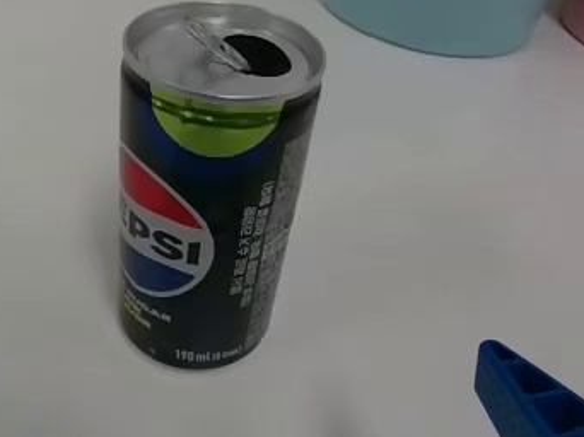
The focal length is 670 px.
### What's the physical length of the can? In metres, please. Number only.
0.111

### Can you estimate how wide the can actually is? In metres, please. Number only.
0.048

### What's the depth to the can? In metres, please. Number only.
0.157

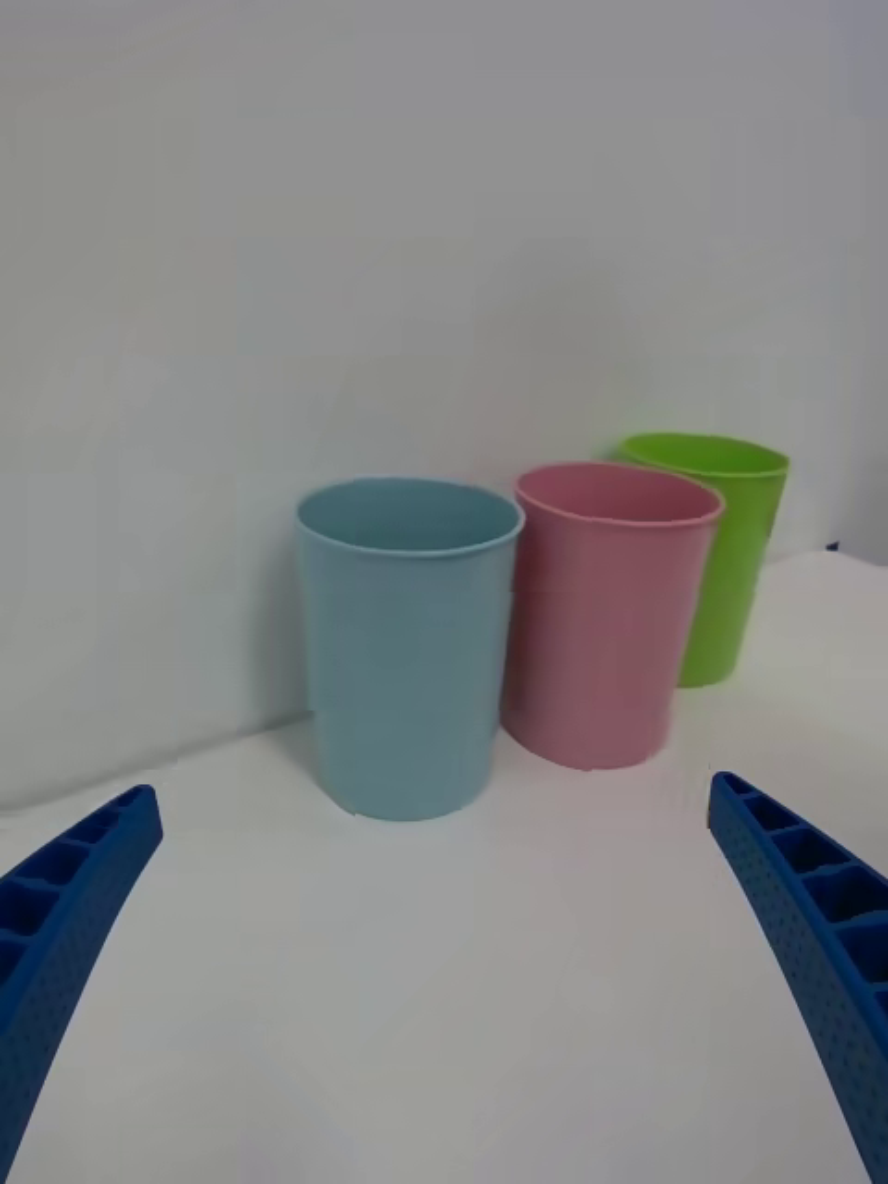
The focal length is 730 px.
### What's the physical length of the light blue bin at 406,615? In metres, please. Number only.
0.265

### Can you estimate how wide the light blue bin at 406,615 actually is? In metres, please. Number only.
0.142

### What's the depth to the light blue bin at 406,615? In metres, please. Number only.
0.469

